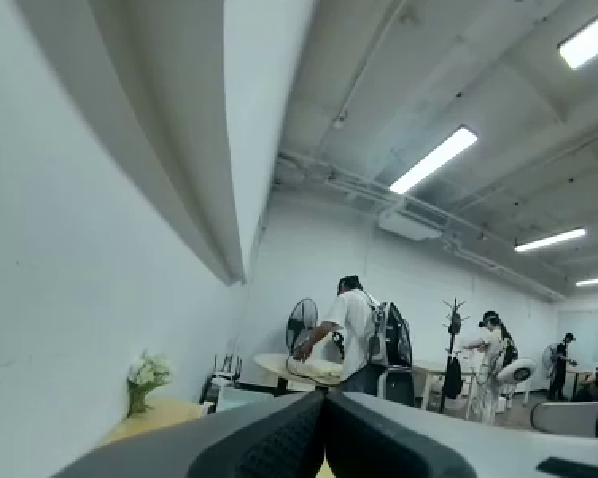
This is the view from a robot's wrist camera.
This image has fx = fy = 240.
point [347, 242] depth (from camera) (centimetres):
367.5
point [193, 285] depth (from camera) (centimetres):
110.1
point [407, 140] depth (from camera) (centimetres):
243.9
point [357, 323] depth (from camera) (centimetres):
142.8
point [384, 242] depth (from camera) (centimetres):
379.7
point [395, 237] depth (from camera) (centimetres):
386.3
